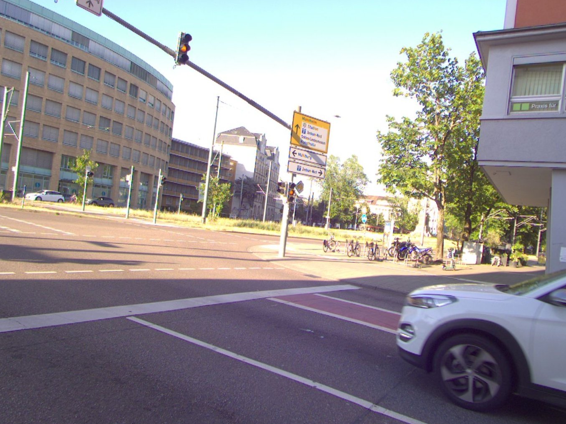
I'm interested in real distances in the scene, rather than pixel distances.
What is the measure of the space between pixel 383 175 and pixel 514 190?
832 cm

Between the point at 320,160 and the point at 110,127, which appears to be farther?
the point at 110,127

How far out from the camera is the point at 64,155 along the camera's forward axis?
63.0 metres

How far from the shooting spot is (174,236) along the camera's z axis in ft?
67.4

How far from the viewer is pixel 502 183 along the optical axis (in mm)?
16313

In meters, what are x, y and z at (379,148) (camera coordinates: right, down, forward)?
(6.56, -4.16, 27.64)

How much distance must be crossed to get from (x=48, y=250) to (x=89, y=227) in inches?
348

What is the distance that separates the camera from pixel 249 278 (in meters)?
10.5

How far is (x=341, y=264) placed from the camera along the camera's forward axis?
1787 cm

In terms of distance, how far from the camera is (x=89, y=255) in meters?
10.6

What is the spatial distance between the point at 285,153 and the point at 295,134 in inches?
34.7

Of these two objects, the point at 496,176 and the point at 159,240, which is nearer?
the point at 496,176

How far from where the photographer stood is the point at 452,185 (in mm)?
32714

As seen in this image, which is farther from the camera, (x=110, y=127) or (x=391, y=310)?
(x=110, y=127)

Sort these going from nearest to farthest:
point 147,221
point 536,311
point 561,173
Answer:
point 536,311 → point 561,173 → point 147,221

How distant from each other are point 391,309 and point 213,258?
690 centimetres

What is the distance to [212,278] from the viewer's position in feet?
32.2

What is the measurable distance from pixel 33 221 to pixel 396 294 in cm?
1511

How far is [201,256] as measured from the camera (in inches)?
552

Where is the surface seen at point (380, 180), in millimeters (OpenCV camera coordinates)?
(6112, -1857, 25514)

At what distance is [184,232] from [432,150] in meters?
15.9

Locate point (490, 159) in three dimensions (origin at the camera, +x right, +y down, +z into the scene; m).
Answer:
(6.76, -1.65, 13.11)

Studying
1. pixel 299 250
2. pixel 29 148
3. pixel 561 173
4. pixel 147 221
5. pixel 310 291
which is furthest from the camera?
pixel 29 148
